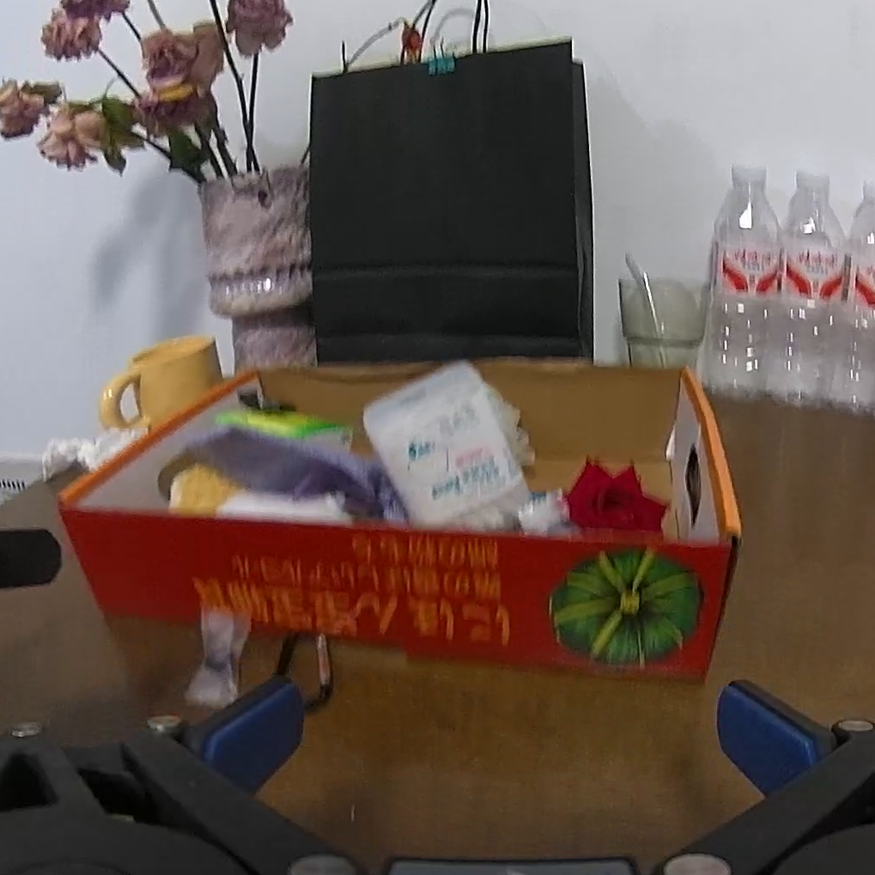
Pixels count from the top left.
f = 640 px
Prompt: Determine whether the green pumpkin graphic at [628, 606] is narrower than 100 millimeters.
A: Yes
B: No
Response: A: Yes

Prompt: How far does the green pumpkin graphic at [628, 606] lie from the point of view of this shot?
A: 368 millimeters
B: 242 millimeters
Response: B: 242 millimeters

